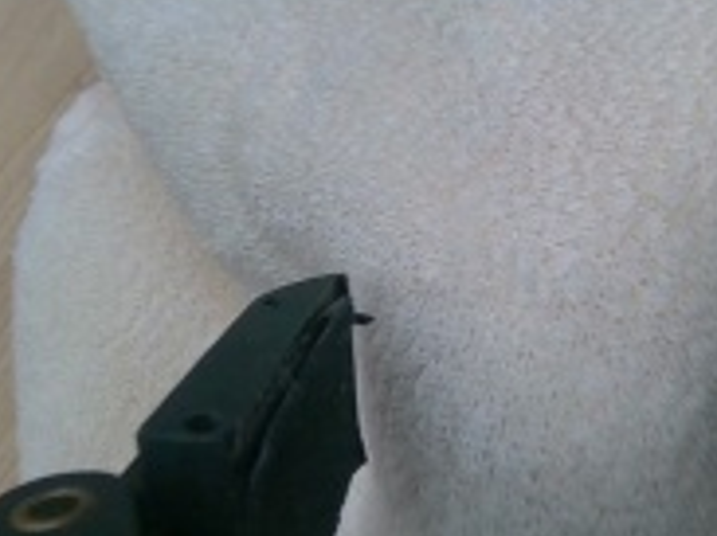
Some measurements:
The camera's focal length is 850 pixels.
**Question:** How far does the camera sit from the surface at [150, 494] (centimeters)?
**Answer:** 7.3 centimeters

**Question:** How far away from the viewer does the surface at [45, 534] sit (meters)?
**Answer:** 0.068 meters

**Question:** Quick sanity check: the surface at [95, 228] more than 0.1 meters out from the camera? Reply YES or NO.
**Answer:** YES

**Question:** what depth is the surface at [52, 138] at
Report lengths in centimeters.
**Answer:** 23.2 centimeters

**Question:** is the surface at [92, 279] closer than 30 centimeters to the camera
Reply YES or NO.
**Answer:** YES

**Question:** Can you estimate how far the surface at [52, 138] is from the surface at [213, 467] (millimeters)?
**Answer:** 179 millimeters

